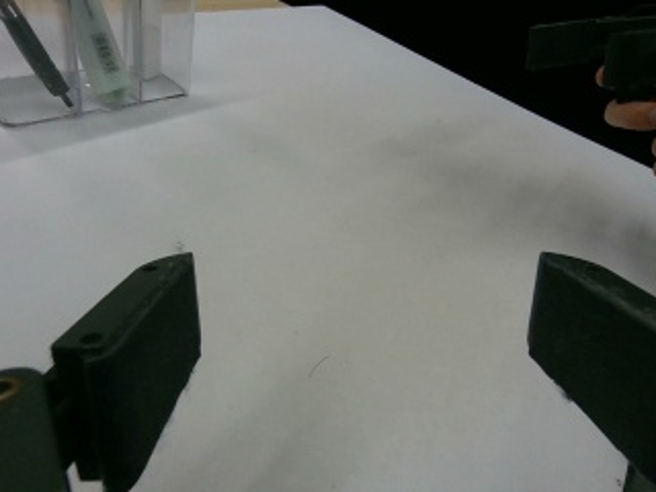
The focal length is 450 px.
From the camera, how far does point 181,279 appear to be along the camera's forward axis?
92mm

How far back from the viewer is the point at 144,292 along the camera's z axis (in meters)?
0.081

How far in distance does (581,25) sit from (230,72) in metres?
0.266

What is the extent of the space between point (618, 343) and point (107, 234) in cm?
21.0

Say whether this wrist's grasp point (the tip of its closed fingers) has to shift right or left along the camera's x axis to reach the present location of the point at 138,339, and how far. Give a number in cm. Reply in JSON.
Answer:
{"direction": "left", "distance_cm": 4.1}

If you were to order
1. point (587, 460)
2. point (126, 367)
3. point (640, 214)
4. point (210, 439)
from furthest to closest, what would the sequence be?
point (640, 214) → point (587, 460) → point (210, 439) → point (126, 367)

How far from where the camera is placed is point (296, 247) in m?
0.243

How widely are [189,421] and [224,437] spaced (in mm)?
14

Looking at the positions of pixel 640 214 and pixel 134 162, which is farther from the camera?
pixel 640 214

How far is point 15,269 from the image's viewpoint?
0.613 ft

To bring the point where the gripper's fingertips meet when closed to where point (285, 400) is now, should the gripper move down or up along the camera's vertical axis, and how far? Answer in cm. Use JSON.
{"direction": "down", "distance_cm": 5.3}

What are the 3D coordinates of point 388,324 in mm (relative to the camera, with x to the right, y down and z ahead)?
(30, 39, 219)

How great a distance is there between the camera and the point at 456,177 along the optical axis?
352 millimetres

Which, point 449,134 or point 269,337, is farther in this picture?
point 449,134

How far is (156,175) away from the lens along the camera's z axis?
0.257 meters

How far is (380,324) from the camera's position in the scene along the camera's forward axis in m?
0.217

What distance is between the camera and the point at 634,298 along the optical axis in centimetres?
7.5

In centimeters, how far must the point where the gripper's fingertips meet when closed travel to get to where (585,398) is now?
5.3

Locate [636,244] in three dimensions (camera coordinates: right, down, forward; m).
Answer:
(0.244, -0.001, 0.348)

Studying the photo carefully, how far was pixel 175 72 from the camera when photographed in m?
0.314

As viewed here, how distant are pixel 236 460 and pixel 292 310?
73 mm

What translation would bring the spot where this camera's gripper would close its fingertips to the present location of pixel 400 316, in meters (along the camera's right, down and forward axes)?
(0.027, 0.028, 0.112)

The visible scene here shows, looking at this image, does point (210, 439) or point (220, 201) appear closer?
point (210, 439)

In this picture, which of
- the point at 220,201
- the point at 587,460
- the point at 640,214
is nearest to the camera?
the point at 587,460

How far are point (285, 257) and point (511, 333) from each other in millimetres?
127

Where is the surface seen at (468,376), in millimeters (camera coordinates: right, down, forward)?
(66, 61, 208)

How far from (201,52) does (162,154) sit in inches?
7.00
